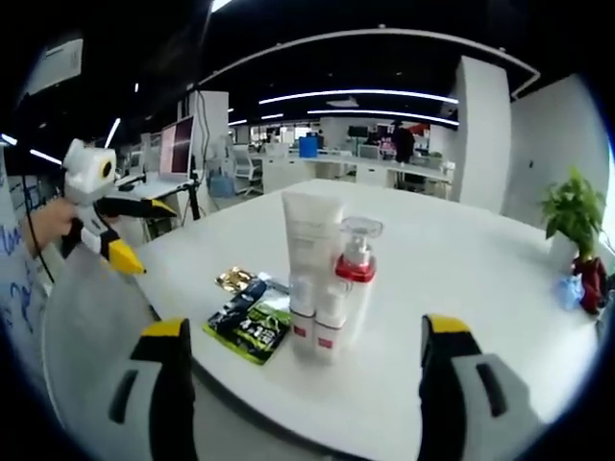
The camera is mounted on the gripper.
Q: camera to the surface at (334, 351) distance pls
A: Depth: 18.7 cm.
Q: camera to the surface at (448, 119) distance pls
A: Depth: 363.8 cm.
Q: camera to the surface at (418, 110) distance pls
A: Depth: 394.7 cm.
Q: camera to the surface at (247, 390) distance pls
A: Depth: 16.5 cm.
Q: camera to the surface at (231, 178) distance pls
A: Depth: 336.1 cm.
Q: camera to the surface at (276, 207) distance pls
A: Depth: 74.0 cm.
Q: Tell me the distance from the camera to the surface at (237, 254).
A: About 44.1 cm from the camera.
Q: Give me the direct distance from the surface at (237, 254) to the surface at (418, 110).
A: Somewhere around 560.3 cm.
